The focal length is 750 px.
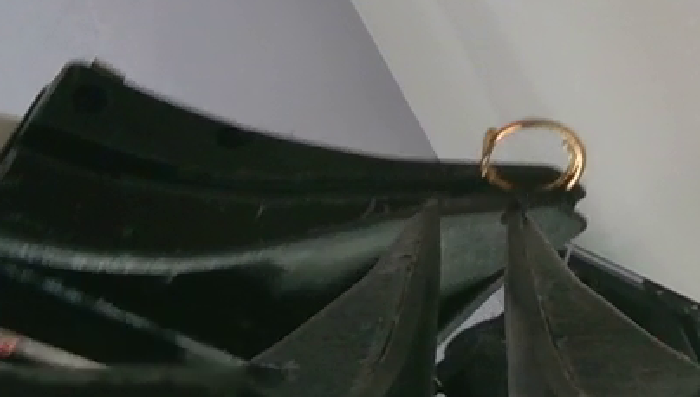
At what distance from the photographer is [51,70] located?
68.6cm

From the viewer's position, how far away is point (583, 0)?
0.347 meters

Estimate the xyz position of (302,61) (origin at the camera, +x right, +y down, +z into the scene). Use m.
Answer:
(-0.044, -0.135, 0.745)

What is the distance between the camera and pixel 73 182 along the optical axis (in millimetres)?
164

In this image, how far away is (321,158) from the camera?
0.564 feet

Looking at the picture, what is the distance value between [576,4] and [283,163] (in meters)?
0.239

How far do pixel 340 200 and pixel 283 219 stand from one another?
12 mm

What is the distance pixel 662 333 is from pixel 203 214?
400 millimetres

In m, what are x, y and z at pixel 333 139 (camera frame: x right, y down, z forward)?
(-0.014, -0.061, 0.773)

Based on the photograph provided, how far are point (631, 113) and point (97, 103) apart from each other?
28.1cm

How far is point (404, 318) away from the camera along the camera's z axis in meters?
0.095

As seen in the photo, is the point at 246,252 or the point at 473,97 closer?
the point at 246,252

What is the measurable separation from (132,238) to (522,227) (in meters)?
0.079

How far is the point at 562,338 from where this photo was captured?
0.275ft

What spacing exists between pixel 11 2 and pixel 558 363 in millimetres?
684

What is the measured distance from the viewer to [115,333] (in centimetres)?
16.9

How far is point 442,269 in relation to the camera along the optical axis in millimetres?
170

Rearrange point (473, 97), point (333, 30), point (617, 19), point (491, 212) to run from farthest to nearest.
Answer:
point (333, 30)
point (473, 97)
point (617, 19)
point (491, 212)

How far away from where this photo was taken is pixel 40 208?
0.159 m

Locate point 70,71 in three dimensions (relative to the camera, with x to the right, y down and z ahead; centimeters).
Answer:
(-6.1, -2.9, 17.8)

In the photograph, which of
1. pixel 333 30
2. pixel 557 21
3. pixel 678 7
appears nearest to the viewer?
pixel 678 7

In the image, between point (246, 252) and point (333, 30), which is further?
point (333, 30)
